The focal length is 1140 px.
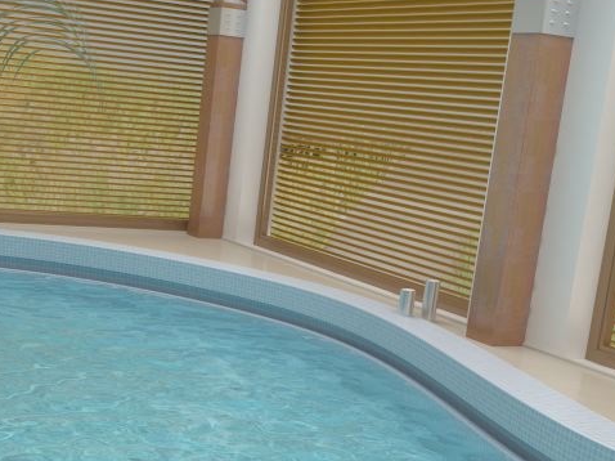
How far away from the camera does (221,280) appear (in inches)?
393

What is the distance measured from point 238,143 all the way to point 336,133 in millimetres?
1311

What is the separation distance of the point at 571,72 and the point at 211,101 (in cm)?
507

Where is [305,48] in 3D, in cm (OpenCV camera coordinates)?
(-3, -192, 1234)

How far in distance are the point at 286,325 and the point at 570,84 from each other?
9.74 feet

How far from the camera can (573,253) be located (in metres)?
8.15

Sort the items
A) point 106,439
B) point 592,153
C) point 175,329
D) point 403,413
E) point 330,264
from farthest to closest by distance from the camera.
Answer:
1. point 330,264
2. point 175,329
3. point 592,153
4. point 403,413
5. point 106,439

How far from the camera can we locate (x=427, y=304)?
9.03m

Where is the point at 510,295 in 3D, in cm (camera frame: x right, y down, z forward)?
(144, 47, 836)

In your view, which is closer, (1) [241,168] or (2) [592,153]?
(2) [592,153]

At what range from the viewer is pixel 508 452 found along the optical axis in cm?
656

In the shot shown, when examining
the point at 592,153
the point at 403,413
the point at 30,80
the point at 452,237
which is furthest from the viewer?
the point at 452,237

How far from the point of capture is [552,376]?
758cm

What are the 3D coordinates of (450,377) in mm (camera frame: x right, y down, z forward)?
(911, 945, 7388)

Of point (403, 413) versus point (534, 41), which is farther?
point (534, 41)

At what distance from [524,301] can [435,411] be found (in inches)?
58.6

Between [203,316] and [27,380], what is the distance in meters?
2.86

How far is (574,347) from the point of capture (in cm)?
823

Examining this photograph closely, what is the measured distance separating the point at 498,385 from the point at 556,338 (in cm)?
162

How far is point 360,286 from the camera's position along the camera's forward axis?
33.9ft

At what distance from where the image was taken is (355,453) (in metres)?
6.18

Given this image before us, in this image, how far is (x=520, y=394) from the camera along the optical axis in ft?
21.6
